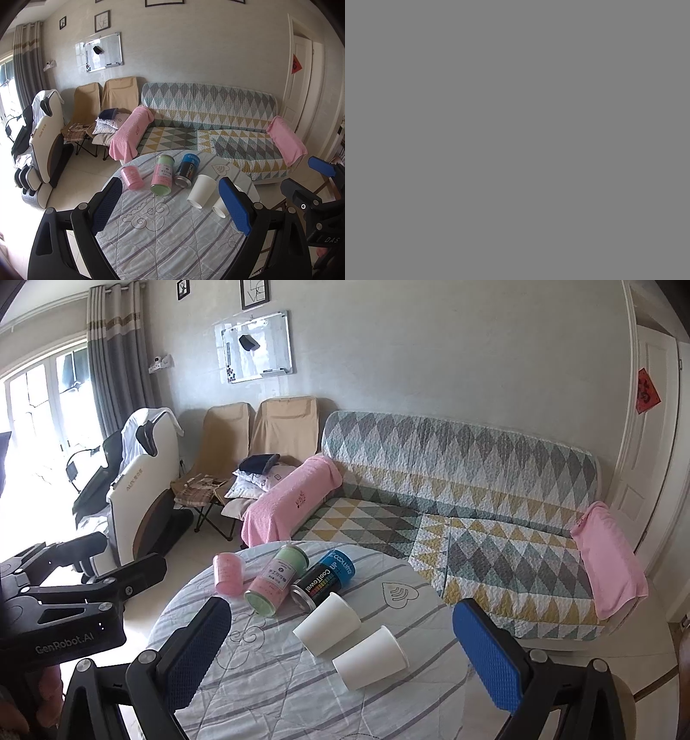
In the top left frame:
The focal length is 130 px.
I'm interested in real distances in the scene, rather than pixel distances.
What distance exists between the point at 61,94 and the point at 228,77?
2649mm

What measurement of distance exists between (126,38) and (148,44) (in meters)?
0.311

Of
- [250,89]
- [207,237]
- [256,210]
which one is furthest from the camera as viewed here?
[250,89]

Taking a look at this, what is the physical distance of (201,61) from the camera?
1.238 metres

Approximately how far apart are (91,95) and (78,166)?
1.002 metres

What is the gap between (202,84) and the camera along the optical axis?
1.338 m

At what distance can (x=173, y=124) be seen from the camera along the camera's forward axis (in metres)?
1.441

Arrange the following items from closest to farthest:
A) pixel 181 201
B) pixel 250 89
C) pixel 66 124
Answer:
pixel 181 201 → pixel 250 89 → pixel 66 124

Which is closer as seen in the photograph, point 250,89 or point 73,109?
point 250,89

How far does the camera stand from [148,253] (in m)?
0.257

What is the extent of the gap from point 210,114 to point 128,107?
37.90 inches

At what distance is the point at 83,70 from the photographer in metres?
1.417

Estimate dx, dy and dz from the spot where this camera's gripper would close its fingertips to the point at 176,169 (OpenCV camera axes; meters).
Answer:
(0.028, 0.070, 0.356)

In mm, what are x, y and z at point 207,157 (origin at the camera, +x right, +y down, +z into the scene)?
(162, 66, 549)

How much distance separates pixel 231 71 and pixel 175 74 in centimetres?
64.5

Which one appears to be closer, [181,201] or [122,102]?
[181,201]

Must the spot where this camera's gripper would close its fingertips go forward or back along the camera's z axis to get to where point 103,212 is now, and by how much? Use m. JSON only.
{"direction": "back", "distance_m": 0.055}

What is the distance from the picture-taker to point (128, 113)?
1.554m

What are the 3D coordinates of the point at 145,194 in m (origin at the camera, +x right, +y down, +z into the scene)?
(-0.078, 0.179, 0.416)

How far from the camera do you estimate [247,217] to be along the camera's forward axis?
61 mm

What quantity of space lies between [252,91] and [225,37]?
2.305 ft

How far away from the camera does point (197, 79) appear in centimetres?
137.4

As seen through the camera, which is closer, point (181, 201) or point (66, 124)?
point (181, 201)

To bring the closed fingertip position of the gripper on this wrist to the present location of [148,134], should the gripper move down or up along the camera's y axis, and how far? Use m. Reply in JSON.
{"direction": "up", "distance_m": 0.110}

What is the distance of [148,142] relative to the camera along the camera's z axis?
1.220 meters

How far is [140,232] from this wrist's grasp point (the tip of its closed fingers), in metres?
0.298

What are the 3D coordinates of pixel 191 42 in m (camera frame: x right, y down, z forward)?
(0.232, -1.068, 1.121)
